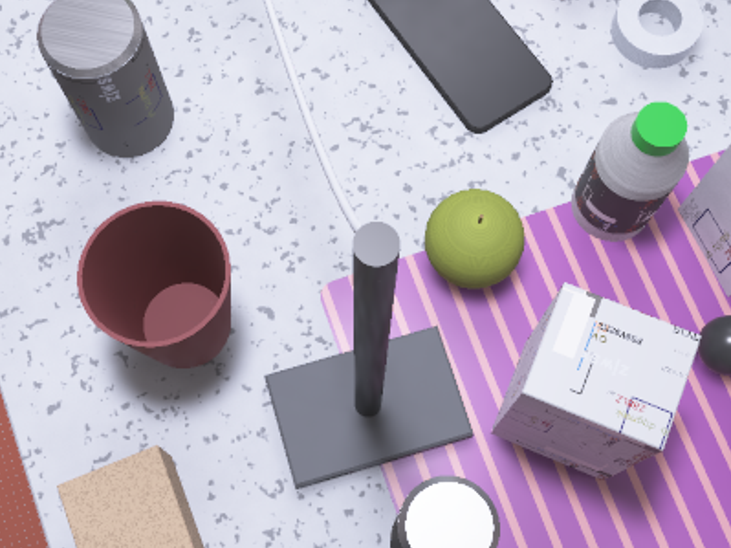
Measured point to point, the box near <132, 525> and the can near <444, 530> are 20 centimeters apart.
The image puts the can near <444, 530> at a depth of 50 centimeters.
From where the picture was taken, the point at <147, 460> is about 59 centimeters away.
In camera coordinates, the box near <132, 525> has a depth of 58 centimeters.
